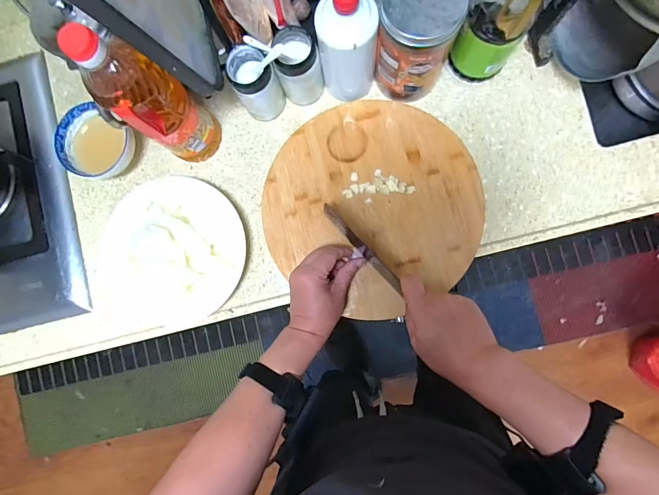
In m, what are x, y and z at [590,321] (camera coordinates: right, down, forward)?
(0.946, 0.267, 1.326)

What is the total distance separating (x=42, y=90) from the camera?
618 millimetres

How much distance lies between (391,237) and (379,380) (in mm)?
928

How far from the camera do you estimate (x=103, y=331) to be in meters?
0.583

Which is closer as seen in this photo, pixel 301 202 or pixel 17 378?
pixel 301 202

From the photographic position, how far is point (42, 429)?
1.397 m

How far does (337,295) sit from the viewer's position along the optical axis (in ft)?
1.583

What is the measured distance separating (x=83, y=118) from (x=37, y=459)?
1.496 metres

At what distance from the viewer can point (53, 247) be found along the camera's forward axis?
0.587m

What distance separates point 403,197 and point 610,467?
14.52 inches

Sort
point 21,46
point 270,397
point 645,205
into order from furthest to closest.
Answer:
point 21,46
point 645,205
point 270,397

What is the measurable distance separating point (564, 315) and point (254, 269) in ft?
4.095

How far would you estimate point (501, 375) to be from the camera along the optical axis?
1.192ft

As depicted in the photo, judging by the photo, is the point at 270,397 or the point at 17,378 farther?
the point at 17,378

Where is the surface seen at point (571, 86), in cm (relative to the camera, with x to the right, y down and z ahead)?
(36.2, -24.0, 54.8)

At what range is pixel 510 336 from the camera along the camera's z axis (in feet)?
4.416

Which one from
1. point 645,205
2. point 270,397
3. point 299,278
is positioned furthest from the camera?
point 645,205

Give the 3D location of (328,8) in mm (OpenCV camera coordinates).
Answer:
(-1, -277, 425)

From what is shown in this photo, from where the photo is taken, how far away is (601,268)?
4.382ft

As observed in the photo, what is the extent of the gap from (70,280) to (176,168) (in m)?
0.250

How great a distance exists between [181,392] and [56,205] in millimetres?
1049

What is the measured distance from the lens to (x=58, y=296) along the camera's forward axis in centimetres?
58.0

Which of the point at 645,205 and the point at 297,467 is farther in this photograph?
the point at 645,205
